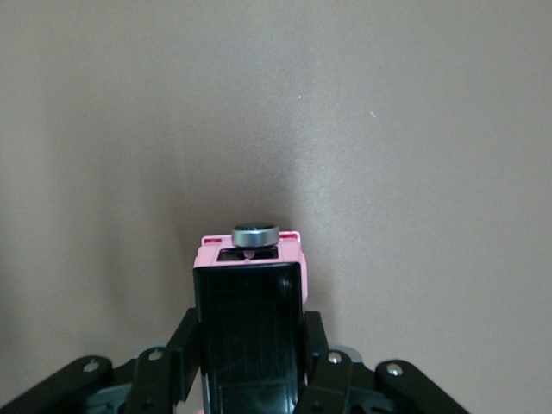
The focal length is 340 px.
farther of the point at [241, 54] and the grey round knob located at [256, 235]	The point at [241, 54]
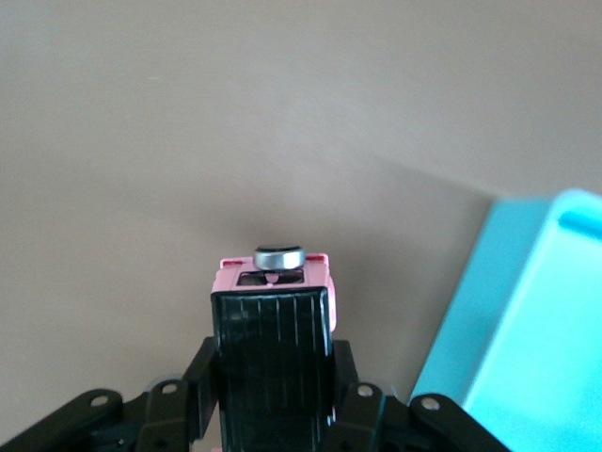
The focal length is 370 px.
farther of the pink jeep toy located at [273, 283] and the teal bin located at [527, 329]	The teal bin
